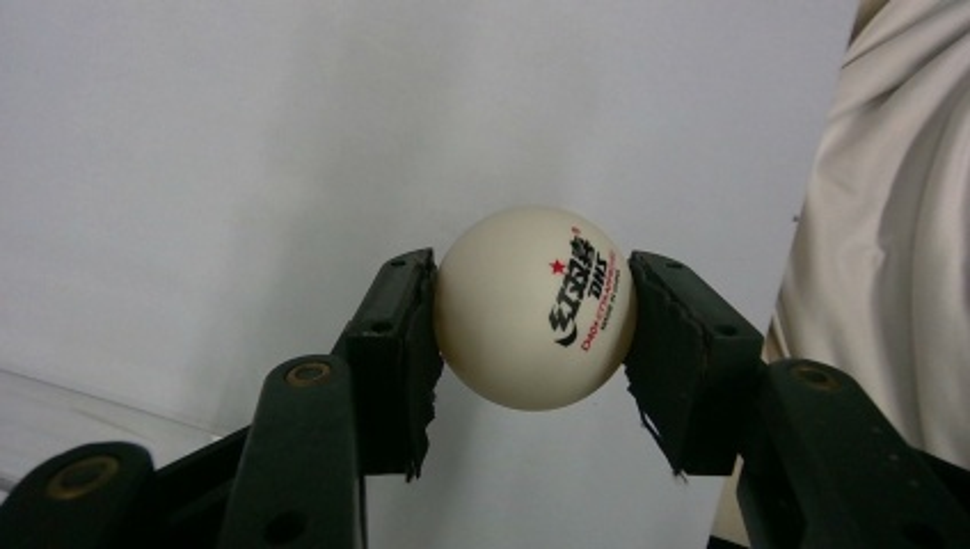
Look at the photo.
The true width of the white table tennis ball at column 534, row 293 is 3.7 centimetres.
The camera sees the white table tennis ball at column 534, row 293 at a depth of 8.4 centimetres.
